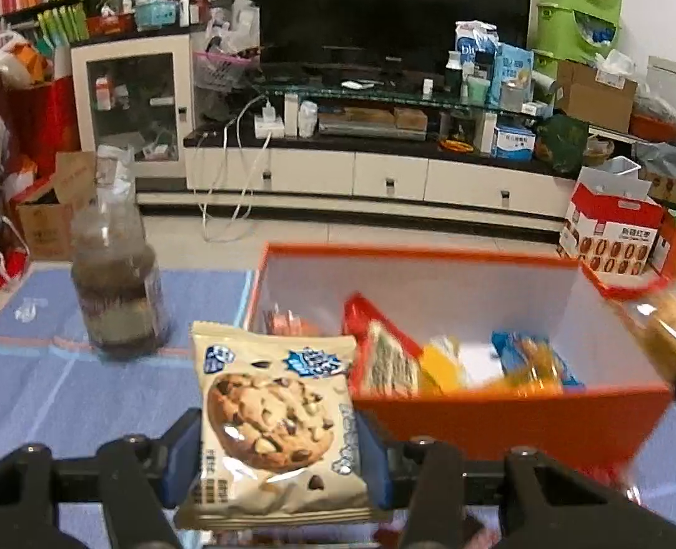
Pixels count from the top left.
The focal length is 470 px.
**Please tell me the depth of the surface at 535,234 as seen from the camera. (in m)**
~1.6 m

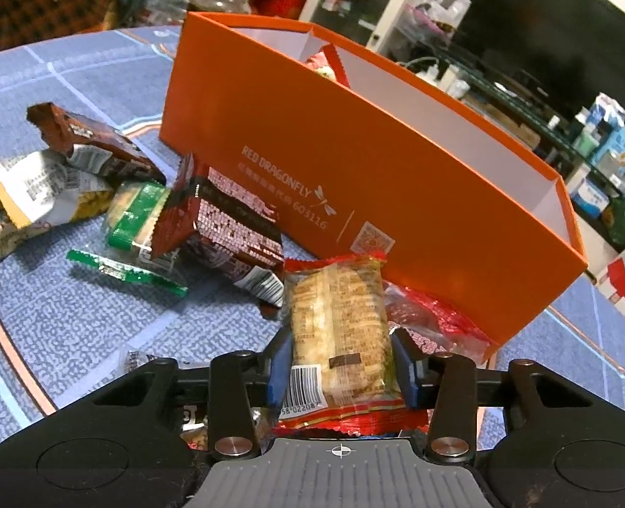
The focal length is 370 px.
**Please tell me the depth of the surface at 356,12 as seen from the camera. (in m)**
~1.5 m

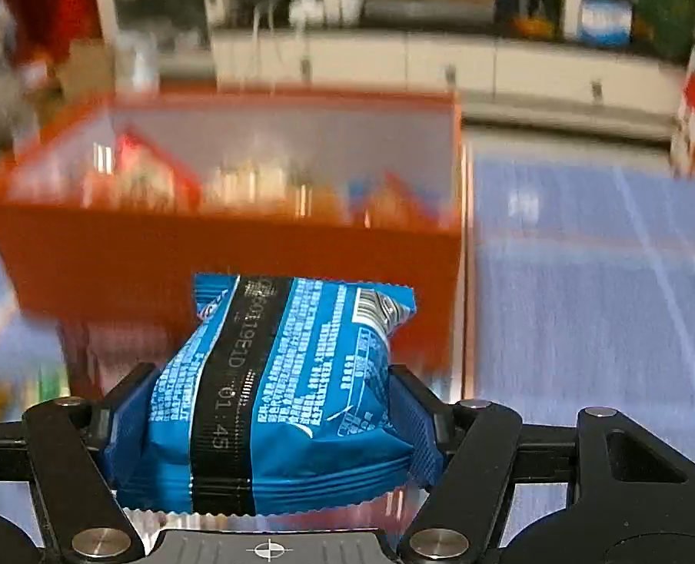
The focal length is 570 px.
**Please tell me the depth of the surface at 562,109 as seen from the camera. (in m)**
~1.4 m

